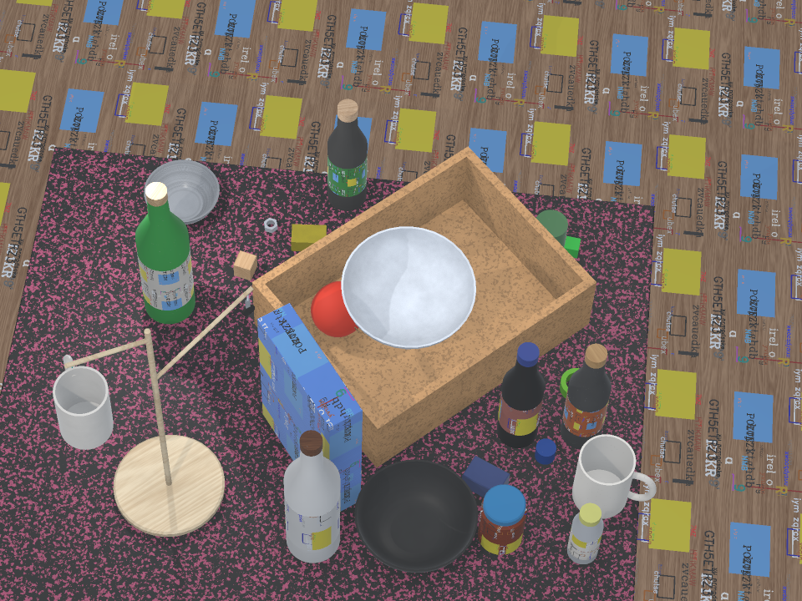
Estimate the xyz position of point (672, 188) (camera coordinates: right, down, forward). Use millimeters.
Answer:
(523, -217, 4371)

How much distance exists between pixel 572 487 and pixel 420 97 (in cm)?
140.9

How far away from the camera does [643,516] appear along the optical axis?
13.153ft

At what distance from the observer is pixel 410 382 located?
3.332 m

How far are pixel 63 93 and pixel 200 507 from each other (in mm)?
1475

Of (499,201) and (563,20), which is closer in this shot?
(499,201)

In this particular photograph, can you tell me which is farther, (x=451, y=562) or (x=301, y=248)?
(x=301, y=248)

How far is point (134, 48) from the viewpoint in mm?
4512

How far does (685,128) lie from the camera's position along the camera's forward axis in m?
4.444

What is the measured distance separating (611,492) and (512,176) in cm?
132.1

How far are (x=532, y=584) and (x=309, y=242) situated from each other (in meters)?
0.636

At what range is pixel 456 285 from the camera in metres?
3.333

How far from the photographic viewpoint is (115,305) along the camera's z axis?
3.392 meters

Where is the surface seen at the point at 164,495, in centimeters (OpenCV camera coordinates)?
(-33.5, 27.7, 321.6)

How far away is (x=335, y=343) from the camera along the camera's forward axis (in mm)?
3364

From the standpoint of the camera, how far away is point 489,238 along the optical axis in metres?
3.466

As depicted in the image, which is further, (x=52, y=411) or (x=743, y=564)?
(x=743, y=564)
